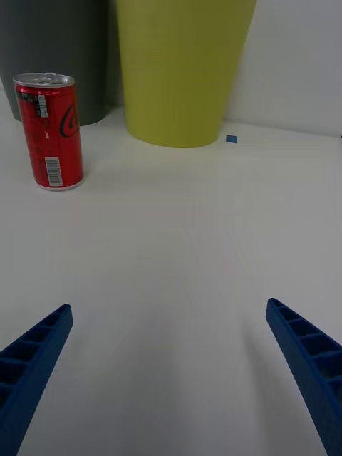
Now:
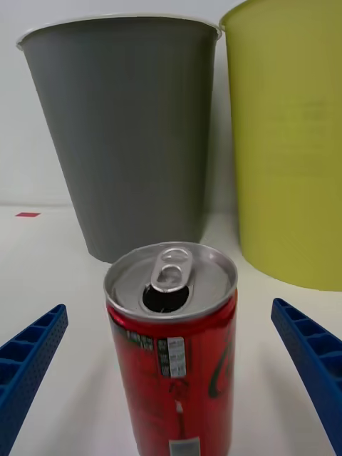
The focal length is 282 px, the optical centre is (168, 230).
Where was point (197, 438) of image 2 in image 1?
[57, 157]
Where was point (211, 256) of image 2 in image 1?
[66, 77]
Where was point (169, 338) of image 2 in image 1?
[38, 95]
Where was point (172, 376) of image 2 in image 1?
[42, 116]
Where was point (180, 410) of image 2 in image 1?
[47, 137]
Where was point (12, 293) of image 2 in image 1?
out of view
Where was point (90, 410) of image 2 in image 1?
[11, 176]
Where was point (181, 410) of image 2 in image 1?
[48, 138]
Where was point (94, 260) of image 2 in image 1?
[18, 122]
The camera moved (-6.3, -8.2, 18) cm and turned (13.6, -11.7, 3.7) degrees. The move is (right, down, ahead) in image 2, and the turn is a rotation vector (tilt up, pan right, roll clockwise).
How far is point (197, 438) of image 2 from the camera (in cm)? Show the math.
Match in image 1: (57, 157)
Lens distortion: too large to triangulate
Estimated depth ≈ 11.3 cm
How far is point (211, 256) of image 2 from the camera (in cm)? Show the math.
Match in image 1: (66, 77)
Lens distortion: small
Corrected for the turn = (66, 77) rotated by (-13.6, 11.7, -3.7) degrees = (127, 164)
Shift in y = 164 - 256 = -92 px
Pixels from centre = 164 - 230 = -66 px
Depth = (focal length * move down - pixels from centre * move ahead) / shift = (282 * (-8.2) - (-66) * 18) / (-92) = (-2312.4 - (-1188)) / (-92) = -1124.4 / (-92) = 12.2 cm
